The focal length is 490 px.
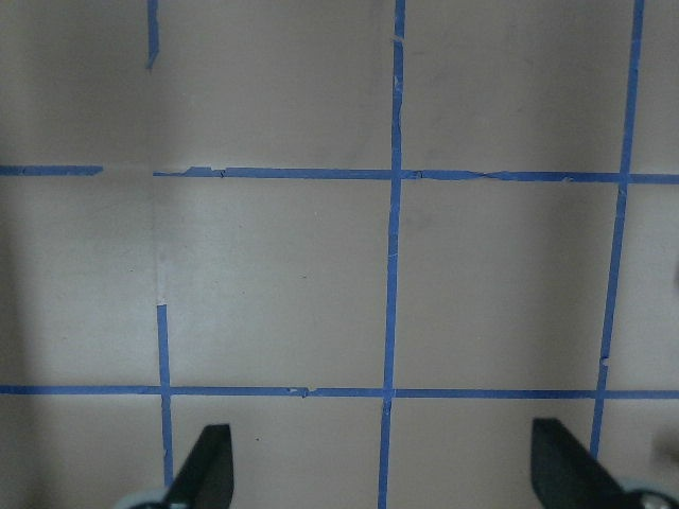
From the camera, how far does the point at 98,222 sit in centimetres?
51.3

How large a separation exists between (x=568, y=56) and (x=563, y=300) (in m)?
0.25

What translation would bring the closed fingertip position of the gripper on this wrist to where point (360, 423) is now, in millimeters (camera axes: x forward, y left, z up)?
(393, -6, -135)

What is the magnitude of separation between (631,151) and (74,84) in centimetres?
57.3

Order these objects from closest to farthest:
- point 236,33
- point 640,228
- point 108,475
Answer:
1. point 236,33
2. point 640,228
3. point 108,475

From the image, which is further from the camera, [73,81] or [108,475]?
[108,475]

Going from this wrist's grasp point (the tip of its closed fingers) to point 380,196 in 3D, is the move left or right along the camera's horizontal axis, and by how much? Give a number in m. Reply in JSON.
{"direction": "right", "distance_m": 0.025}

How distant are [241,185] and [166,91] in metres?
0.12

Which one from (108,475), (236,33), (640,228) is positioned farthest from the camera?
(108,475)

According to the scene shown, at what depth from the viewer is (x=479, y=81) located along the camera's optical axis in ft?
1.62

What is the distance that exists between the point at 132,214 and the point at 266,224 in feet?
0.46

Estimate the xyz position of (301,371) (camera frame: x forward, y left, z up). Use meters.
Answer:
(0.542, 0.048, -0.133)

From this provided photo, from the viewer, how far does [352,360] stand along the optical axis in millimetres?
541

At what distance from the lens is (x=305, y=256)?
1.712ft

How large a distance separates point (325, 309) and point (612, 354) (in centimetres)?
32.3

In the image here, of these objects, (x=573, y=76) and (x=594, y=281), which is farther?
(x=594, y=281)

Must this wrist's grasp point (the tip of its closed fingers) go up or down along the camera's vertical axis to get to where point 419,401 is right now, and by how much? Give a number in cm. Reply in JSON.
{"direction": "down", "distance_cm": 10.8}

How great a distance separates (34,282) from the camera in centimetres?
52.3

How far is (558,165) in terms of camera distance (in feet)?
1.67

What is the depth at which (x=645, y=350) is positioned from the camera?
0.54 metres

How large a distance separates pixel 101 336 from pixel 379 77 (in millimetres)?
404

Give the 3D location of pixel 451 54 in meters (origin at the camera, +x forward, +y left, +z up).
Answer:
(0.491, -0.106, 0.197)

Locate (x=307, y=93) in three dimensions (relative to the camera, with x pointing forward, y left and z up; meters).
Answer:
(0.495, 0.039, 0.159)

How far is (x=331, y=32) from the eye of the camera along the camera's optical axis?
48.6 centimetres

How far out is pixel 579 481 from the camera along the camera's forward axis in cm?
11.6

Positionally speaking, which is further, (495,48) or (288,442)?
(288,442)

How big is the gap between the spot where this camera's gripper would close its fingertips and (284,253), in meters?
0.37
